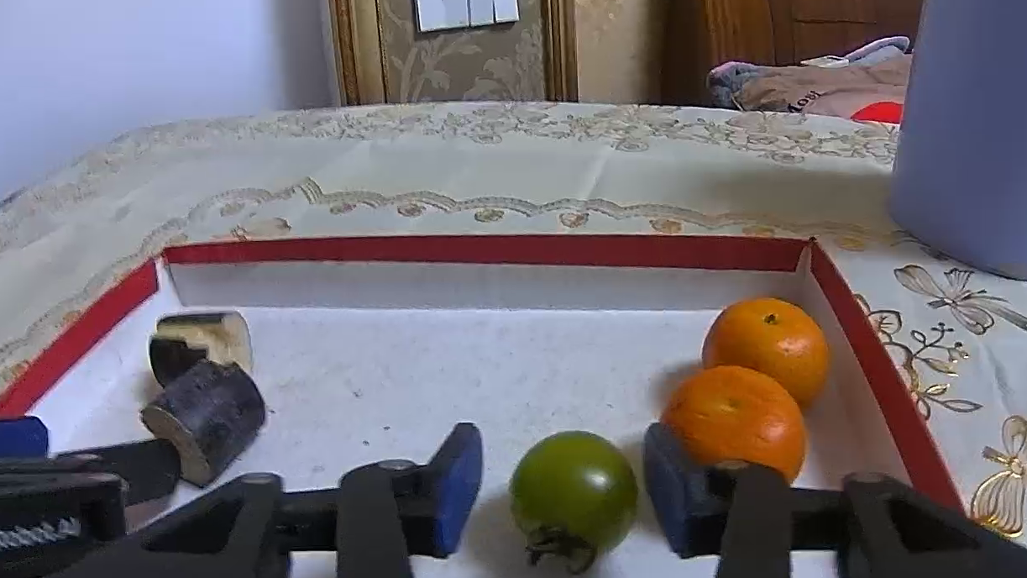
If a bug swapped left and right in a detector, which object would it wrongly call the right one, the blue kettle or the green tomato at [574, 489]?
Answer: the green tomato
A person stands opposite the camera, facing it. Is 'reach right from the blue kettle' the right advice for getting the green tomato at [574, 489]?
Answer: yes
Would the blue kettle need a longer hook than the green tomato at [574, 489] to pull it in to the camera?
Answer: yes
If a depth map placed the blue kettle at the distance where the green tomato at [574, 489] really is, would the mapped distance for the blue kettle be too high or too low?
Answer: too low
